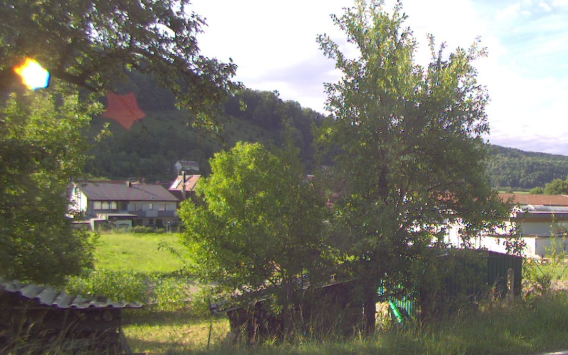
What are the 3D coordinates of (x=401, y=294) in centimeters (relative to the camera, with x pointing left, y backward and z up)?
(-200, -849, -191)

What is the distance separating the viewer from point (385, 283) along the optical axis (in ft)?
24.8

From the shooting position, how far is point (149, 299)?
622 inches

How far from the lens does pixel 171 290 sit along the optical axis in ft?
51.9

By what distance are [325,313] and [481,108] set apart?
3.91 meters

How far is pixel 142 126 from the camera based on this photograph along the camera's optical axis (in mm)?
9704

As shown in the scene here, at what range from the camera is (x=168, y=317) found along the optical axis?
14045 millimetres

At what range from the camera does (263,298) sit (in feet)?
28.0

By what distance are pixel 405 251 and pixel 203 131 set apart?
194 inches

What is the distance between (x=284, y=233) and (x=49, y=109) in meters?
6.47

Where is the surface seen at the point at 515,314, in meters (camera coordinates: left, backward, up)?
(-3.41, -7.12, -1.93)

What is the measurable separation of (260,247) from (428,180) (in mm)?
3003

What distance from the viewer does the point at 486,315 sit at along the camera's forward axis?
8.02 meters

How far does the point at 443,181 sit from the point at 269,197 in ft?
10.2

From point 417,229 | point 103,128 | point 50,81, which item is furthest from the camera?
point 103,128

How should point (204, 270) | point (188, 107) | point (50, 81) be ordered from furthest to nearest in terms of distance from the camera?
point (50, 81), point (188, 107), point (204, 270)

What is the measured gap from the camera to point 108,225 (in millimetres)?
74551

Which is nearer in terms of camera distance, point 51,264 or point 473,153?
point 473,153

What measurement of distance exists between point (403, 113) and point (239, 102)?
4139mm

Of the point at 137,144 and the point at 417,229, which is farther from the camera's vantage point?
the point at 137,144

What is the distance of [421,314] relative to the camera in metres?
8.13

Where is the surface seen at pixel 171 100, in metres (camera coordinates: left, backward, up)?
(2.14, -10.80, 1.43)

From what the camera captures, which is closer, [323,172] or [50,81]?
[323,172]
